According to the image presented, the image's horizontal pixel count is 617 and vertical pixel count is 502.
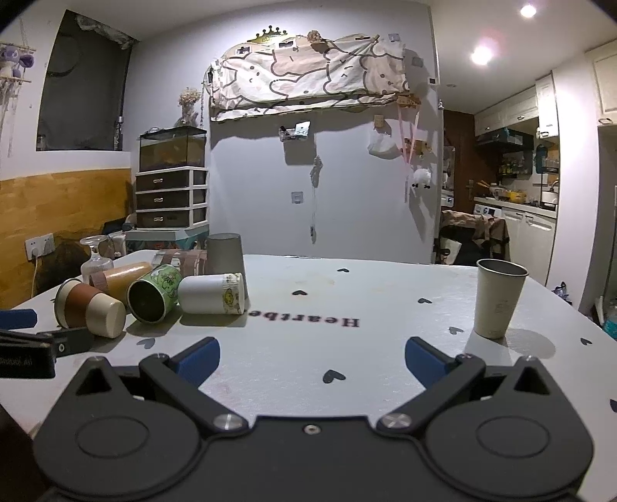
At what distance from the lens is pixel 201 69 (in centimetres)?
121.4

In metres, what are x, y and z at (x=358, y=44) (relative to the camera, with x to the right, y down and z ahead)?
(0.213, -1.092, 1.086)

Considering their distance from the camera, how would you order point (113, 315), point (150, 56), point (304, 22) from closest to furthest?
point (113, 315) → point (304, 22) → point (150, 56)

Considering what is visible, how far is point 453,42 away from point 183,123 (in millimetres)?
1832

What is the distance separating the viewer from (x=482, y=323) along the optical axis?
37.8 cm

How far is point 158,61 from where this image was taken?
1218mm

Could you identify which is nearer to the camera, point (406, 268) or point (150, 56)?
point (406, 268)

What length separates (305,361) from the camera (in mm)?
337

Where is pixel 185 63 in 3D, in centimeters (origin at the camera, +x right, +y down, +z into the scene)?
(-74.0, -116.8, 121.1)

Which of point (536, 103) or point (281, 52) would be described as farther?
point (536, 103)

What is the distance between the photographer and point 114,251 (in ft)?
3.845

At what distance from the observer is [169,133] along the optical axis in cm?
117.3

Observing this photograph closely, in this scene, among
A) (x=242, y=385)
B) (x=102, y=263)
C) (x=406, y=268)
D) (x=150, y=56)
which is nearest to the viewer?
(x=242, y=385)

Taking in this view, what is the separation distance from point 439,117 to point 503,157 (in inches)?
100.53

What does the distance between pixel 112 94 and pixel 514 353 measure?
2123 mm

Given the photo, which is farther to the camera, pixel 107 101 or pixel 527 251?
pixel 527 251

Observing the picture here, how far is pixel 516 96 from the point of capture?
1.838 m

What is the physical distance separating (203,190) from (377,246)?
927 mm

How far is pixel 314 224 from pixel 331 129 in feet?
1.548

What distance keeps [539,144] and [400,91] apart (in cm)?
222.2

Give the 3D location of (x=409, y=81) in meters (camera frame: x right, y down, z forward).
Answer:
(0.452, -0.888, 1.108)

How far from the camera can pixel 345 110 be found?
3.973 feet

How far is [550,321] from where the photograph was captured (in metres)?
0.397
